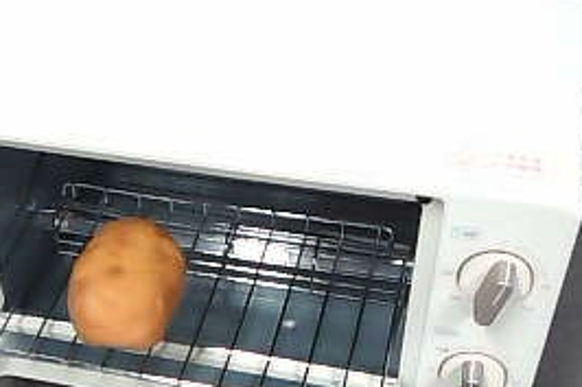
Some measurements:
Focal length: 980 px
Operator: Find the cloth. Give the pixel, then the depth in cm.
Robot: This photo doesn't show any cloth.
